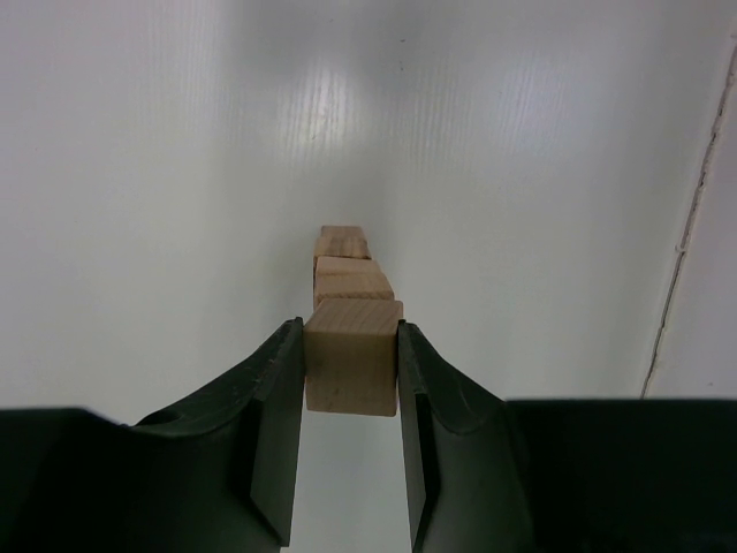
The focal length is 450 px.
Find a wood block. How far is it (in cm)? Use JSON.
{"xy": [349, 333], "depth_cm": 13.8}
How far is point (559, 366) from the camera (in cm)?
38.8
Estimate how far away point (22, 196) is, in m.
0.32
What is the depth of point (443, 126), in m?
0.33
